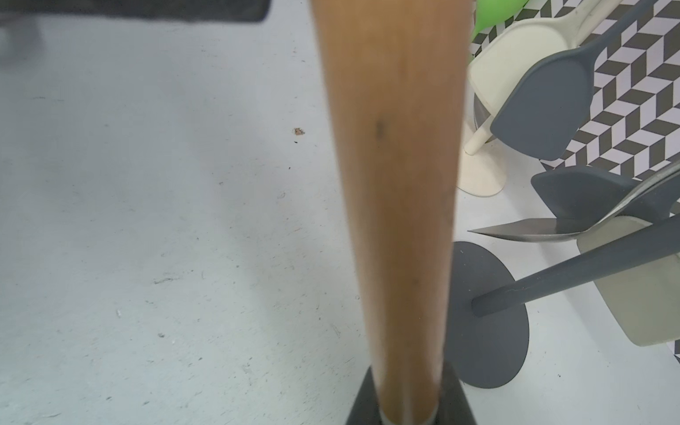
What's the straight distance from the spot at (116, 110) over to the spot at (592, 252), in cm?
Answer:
38.0 centimeters
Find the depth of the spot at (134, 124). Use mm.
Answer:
280 millimeters
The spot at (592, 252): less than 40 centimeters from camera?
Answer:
yes
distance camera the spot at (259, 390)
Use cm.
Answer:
22.7 centimeters
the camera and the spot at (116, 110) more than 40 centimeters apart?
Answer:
no
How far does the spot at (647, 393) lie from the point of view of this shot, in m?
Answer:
0.355 meters
